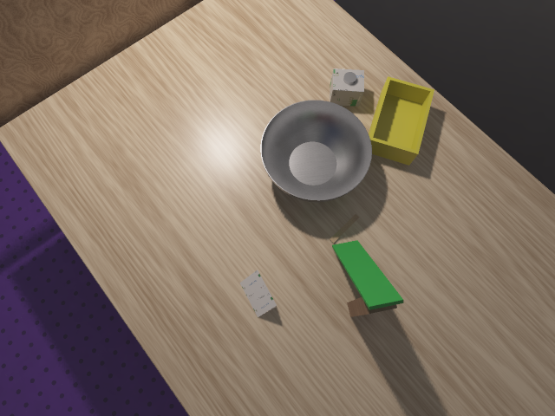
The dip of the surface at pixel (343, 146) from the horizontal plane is 36°.
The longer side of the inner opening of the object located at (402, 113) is 16.8 cm.
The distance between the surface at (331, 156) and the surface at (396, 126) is 18.5 cm.
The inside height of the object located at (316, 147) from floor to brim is 8.1 cm.
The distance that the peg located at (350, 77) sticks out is 0.9 cm.
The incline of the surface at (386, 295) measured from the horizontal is 52°.
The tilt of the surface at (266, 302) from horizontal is 42°.
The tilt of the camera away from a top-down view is 18°.
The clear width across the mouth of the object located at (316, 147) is 24.6 cm.
